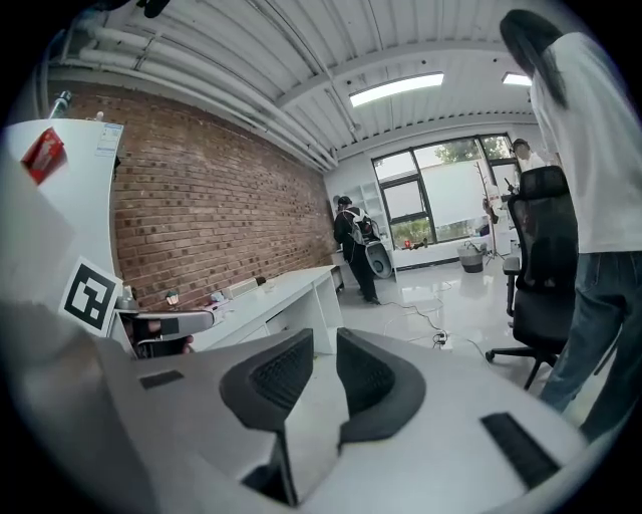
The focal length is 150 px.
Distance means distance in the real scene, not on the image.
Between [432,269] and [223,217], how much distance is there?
3.19 m

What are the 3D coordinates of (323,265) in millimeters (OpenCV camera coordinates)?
(-44, 167, 2511)

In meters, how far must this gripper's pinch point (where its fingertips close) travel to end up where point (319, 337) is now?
1.25

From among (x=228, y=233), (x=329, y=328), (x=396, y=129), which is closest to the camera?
(x=228, y=233)

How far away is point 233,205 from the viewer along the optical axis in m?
1.20

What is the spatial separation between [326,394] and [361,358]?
106.4 cm

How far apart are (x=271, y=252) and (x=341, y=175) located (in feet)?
8.06

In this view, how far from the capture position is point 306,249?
2156 millimetres

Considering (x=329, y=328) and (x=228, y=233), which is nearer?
(x=228, y=233)

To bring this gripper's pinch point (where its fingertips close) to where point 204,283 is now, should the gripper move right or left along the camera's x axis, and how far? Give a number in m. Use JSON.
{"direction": "left", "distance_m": 0.851}

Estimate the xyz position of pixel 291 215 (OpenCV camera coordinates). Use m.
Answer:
(-0.466, -0.539, 1.970)

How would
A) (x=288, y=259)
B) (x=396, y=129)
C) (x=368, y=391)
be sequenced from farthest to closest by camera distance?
(x=396, y=129) > (x=288, y=259) > (x=368, y=391)

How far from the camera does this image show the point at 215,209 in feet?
3.41

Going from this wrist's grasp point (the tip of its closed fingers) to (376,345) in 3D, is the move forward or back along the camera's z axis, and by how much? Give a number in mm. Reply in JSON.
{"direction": "back", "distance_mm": 28}

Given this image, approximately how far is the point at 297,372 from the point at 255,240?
1472 millimetres

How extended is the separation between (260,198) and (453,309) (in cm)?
233.6

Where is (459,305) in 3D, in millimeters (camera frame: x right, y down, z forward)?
(1386, 521, 1230)

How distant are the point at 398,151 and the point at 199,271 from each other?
12.550 feet

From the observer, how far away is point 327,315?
4.665 feet

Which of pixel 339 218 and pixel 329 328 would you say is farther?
pixel 339 218

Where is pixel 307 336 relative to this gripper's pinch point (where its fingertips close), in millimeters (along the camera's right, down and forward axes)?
(-6, 2, -11)

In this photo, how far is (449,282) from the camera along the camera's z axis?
69.88 inches

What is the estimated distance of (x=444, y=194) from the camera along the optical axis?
8.248 feet

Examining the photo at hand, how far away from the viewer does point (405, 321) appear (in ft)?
4.40

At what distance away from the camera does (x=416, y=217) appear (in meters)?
2.84

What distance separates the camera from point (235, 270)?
1139 mm

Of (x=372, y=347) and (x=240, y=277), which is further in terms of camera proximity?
(x=240, y=277)
